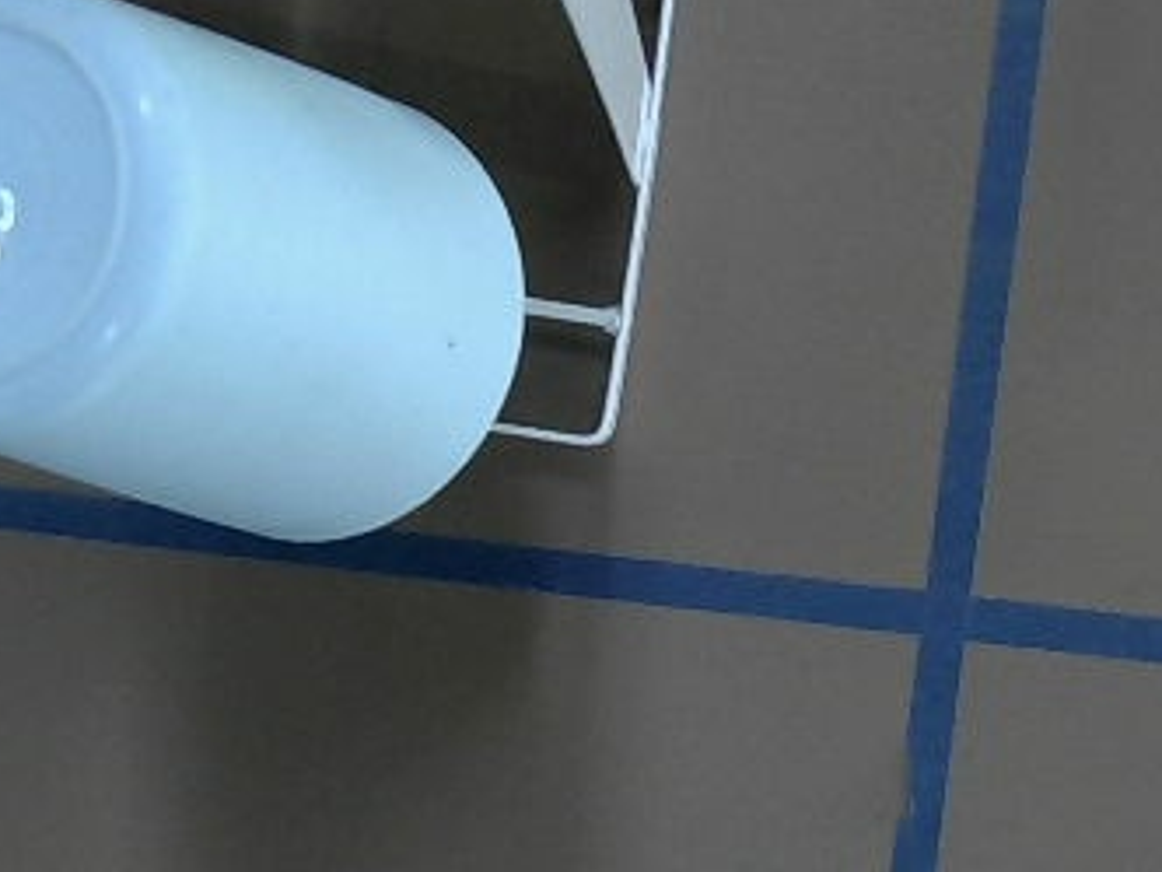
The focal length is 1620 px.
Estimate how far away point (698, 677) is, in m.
0.352
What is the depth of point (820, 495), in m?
0.349
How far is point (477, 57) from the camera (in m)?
0.348
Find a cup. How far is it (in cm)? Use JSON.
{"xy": [138, 257], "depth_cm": 18.9}
